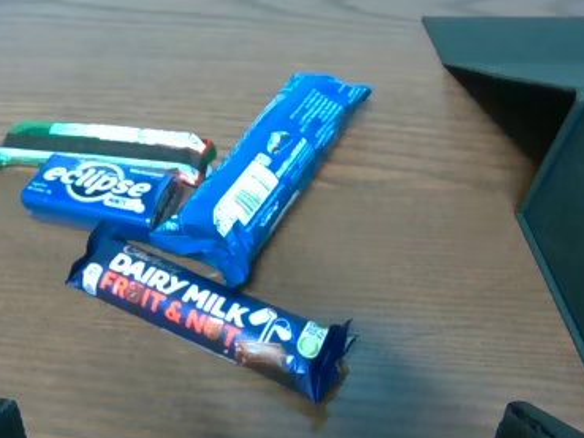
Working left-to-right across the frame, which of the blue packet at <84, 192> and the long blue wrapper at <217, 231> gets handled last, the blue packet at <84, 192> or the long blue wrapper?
The long blue wrapper.
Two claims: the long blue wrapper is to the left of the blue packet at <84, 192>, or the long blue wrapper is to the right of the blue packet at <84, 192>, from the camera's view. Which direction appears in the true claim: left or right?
Right.
